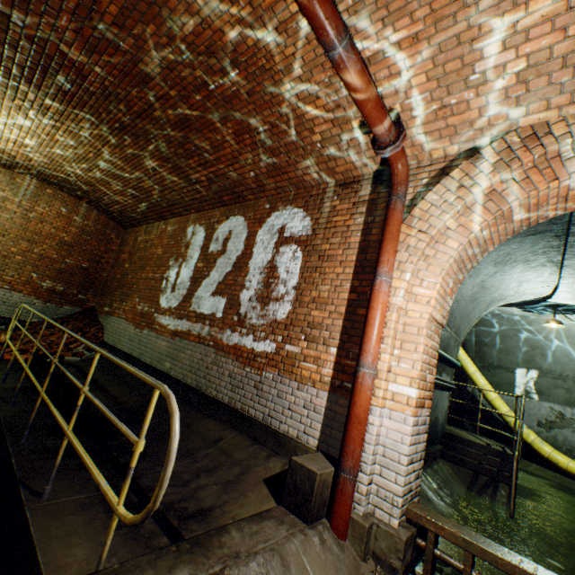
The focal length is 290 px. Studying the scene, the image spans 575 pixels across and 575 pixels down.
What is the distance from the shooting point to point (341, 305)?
3.79m

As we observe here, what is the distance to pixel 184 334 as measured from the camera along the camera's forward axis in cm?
588

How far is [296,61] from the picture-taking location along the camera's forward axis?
124 inches

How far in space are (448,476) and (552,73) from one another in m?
6.42

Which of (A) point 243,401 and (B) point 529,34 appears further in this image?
(A) point 243,401

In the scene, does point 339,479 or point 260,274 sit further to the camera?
point 260,274

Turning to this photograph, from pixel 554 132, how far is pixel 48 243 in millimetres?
11679

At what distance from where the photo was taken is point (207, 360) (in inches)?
203

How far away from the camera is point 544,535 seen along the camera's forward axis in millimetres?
4875

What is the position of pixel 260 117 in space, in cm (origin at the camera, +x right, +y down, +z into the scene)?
(-38, -238, 402)

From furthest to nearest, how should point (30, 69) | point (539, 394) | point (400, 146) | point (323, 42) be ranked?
point (539, 394) > point (30, 69) > point (400, 146) > point (323, 42)

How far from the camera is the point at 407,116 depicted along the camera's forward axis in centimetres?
329

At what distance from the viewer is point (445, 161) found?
352cm

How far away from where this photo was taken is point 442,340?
6.18m

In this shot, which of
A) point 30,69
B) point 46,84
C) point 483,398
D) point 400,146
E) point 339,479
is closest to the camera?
point 339,479

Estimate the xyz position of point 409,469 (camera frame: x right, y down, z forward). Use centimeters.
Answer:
(123, 185, 292)

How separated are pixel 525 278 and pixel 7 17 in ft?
31.0

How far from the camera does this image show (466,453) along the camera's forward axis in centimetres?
630

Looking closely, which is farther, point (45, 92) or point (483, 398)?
point (483, 398)

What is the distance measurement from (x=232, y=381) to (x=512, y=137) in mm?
4733

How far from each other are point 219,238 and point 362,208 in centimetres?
331

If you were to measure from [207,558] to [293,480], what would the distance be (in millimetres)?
1066

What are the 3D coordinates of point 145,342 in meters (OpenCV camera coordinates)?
(-3.38, 1.31, 6.82)
